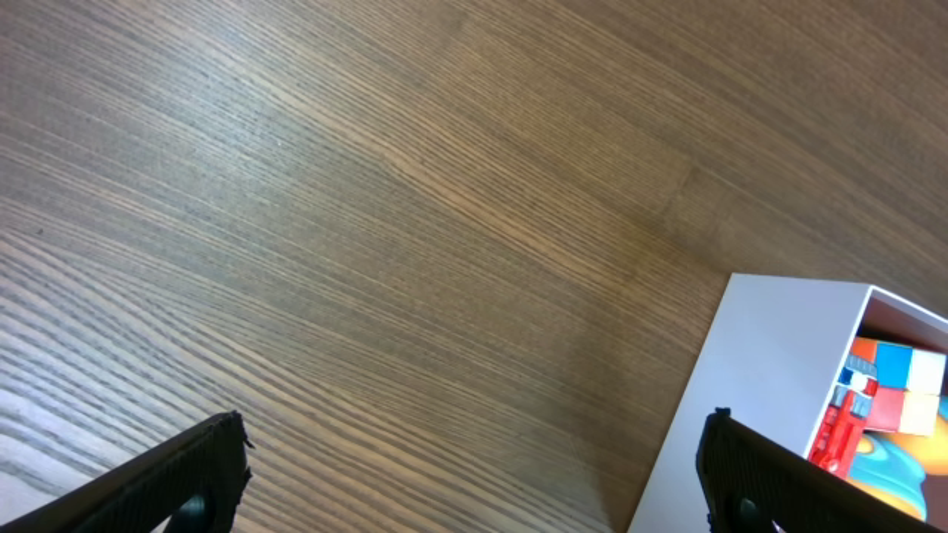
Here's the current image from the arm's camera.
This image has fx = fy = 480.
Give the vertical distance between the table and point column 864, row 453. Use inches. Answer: 2.0
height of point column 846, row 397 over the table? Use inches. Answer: 2.3
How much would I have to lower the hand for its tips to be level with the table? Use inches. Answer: 7.1
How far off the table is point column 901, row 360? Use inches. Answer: 2.1
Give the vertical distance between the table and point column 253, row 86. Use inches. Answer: 0.0
